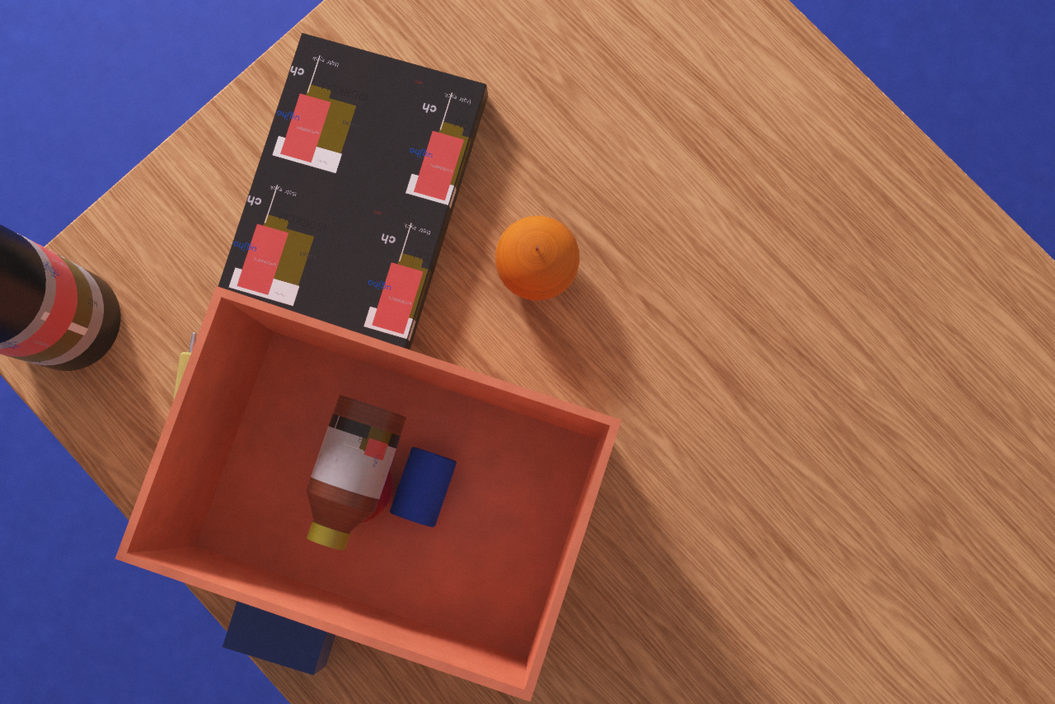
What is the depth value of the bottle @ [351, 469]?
88.1cm

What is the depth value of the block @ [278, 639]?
93.2cm

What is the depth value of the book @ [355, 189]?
100.3cm

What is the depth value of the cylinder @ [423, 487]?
95.8cm

